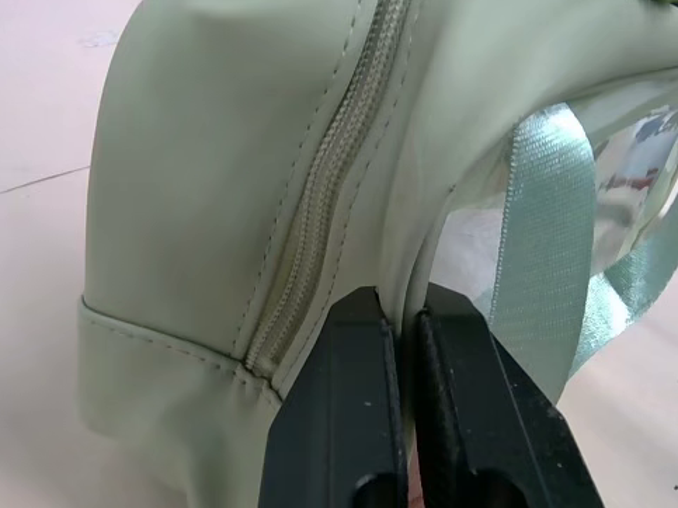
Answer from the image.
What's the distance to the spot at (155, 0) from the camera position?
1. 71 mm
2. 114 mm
2
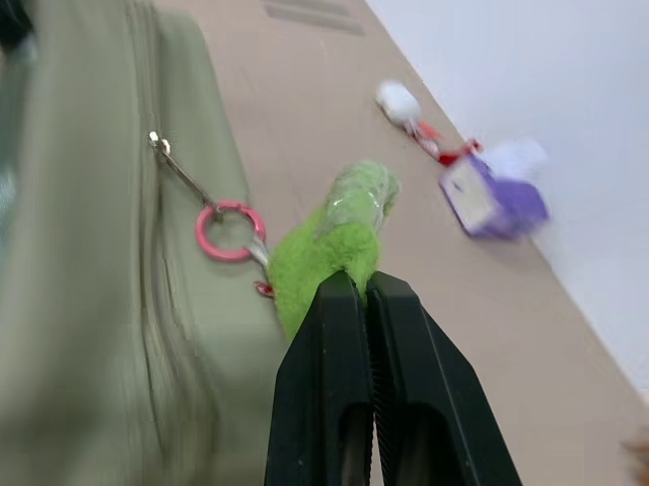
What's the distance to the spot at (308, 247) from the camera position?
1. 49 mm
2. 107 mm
2
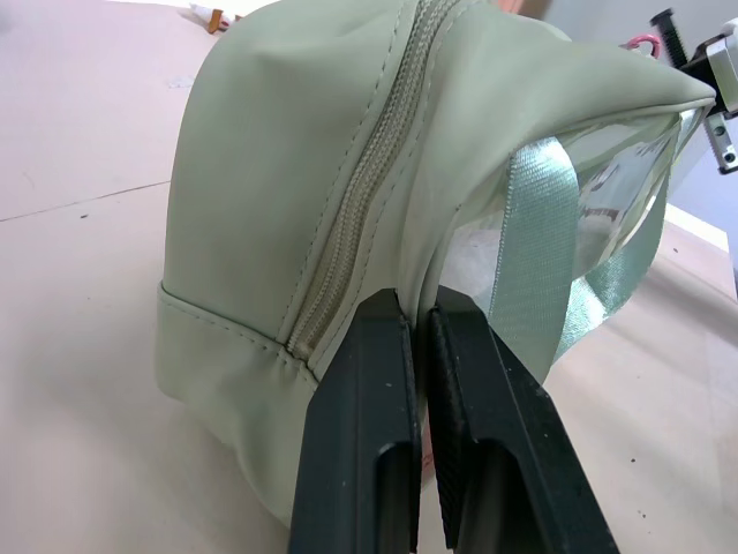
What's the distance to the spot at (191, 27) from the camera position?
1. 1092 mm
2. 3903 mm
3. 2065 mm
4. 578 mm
4
